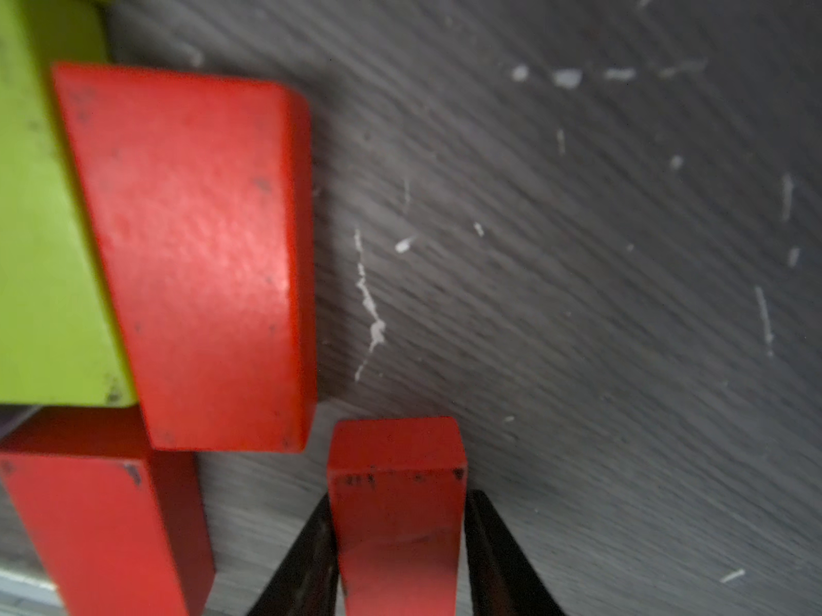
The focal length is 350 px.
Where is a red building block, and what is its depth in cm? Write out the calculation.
Pixel: (374, 516)
Edge pixels: (333, 516), (462, 516)
Size in the image = 462 - 333 = 129 px
True size ~ 2.9 cm
Depth = focal length * true size / size in the image = 350 * 2.9 / 129 = 7.9 cm
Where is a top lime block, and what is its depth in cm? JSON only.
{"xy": [29, 345], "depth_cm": 5.4}
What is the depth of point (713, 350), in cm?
7.7
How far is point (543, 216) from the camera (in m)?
0.064
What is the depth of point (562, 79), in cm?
5.5
